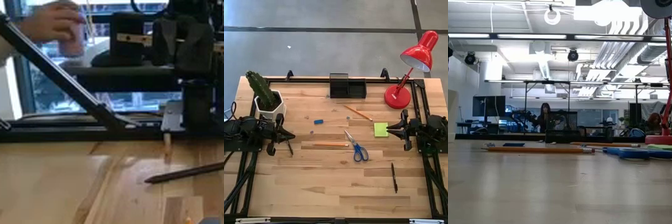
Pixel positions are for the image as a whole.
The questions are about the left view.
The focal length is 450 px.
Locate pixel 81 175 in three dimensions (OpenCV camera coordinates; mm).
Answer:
(-39, 89, 642)

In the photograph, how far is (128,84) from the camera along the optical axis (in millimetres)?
1117

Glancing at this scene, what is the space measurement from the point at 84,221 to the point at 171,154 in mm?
226

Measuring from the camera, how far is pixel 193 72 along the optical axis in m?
0.705

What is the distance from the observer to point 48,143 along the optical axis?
31.02 inches

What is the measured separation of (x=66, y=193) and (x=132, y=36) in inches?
8.55

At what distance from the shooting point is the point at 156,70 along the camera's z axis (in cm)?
107.8

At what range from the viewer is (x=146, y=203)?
53.8 cm

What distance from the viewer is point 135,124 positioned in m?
0.775

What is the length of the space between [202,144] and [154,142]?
82 mm

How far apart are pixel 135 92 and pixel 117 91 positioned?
44mm

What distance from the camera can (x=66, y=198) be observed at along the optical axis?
57.6cm

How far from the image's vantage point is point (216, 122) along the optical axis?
0.753m

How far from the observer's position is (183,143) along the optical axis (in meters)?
0.734

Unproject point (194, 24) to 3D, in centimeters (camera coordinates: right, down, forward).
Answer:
(10.0, -10.6, 54.3)

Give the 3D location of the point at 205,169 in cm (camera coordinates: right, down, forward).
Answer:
(13.1, 8.0, 61.5)
